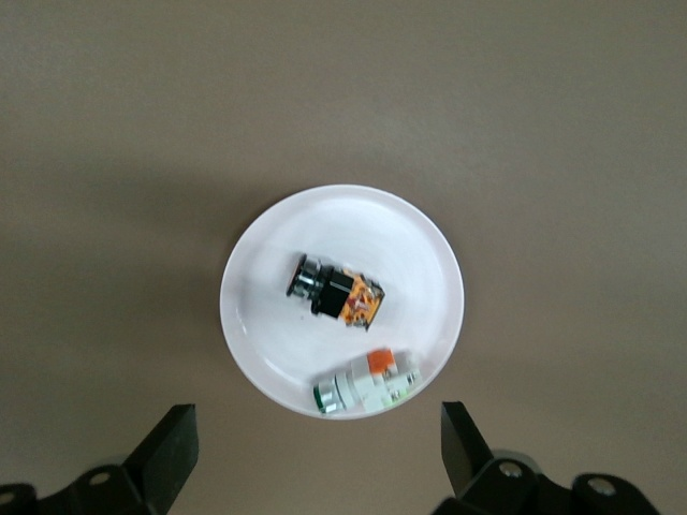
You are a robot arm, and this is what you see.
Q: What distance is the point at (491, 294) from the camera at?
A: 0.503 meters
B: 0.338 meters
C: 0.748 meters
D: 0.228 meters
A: B: 0.338 meters
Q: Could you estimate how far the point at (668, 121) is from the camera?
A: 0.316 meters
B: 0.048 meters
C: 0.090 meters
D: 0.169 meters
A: A: 0.316 meters
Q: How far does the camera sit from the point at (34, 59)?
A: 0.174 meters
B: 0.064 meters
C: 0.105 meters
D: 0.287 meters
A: D: 0.287 meters
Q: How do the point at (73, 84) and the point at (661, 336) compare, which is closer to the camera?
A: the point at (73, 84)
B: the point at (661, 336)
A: A: the point at (73, 84)
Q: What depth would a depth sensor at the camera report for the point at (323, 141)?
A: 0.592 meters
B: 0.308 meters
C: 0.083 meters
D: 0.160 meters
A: B: 0.308 meters
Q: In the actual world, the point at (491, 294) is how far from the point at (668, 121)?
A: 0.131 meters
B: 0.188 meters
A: B: 0.188 meters
